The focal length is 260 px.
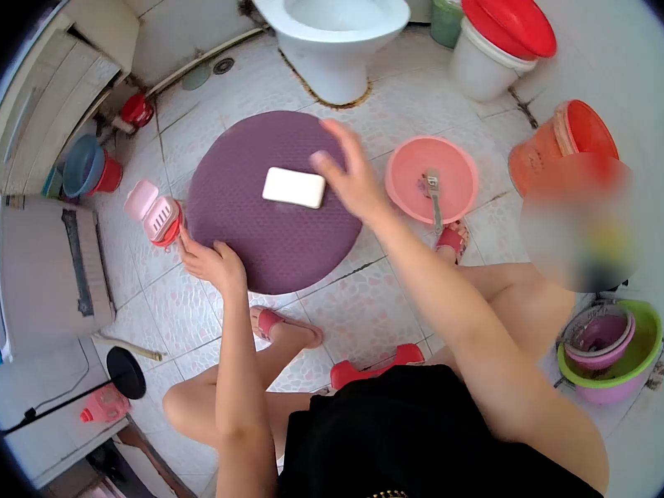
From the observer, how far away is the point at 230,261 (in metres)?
0.380

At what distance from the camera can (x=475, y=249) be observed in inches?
29.71

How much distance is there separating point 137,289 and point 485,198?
1336mm

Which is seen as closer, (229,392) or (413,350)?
(229,392)

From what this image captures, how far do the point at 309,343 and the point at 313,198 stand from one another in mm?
464

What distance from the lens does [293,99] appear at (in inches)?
31.76

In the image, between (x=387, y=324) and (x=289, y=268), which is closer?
(x=289, y=268)

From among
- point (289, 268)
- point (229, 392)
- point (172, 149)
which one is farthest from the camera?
point (172, 149)

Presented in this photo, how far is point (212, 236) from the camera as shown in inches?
16.90

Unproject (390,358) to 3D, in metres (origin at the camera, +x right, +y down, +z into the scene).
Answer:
(0.181, 0.346, 0.741)

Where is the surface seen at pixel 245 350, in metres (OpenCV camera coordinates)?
(-0.131, 0.151, 0.348)

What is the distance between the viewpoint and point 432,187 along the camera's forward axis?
28.17 inches

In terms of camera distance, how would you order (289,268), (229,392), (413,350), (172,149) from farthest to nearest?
(172,149) > (413,350) > (289,268) > (229,392)

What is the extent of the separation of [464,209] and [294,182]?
548mm

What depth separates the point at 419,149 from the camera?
0.721 meters

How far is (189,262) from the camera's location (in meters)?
0.386

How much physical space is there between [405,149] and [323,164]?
0.516 m

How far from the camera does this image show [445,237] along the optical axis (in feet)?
2.402

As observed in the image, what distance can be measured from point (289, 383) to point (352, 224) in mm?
599

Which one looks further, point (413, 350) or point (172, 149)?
point (172, 149)

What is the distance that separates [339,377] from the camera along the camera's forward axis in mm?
734

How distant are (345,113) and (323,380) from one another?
2.939 feet

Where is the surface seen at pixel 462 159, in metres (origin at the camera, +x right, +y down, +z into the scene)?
(0.388, -0.275, 0.665)
